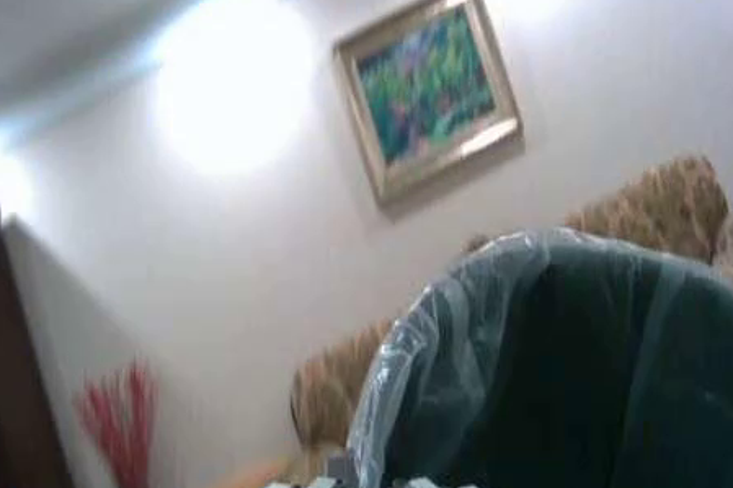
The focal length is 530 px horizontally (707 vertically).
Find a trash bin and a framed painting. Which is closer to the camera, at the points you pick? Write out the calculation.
Trash bin: at (653, 413), depth ~ 28.5 cm
Framed painting: at (425, 82), depth ~ 269.9 cm
Compare the depths: 28.5 < 269.9
Closer: trash bin
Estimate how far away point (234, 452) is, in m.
2.604
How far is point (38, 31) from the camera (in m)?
2.552
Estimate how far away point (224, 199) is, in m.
2.692
